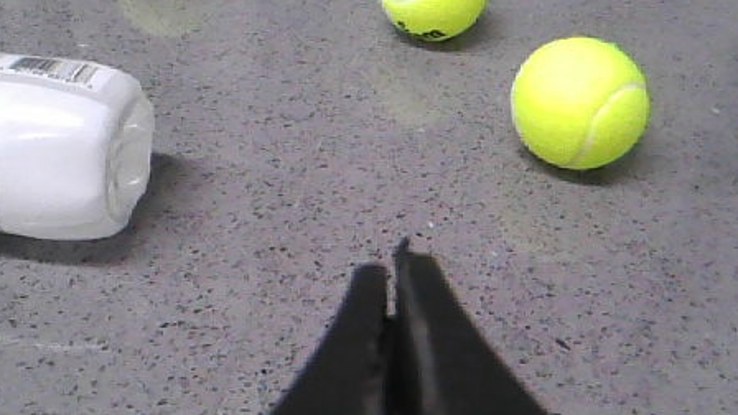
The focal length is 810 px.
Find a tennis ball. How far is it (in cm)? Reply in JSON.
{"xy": [579, 93], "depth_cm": 38.4}
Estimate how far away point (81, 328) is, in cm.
30.9
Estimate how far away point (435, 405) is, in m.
0.077
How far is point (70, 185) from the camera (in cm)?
30.5
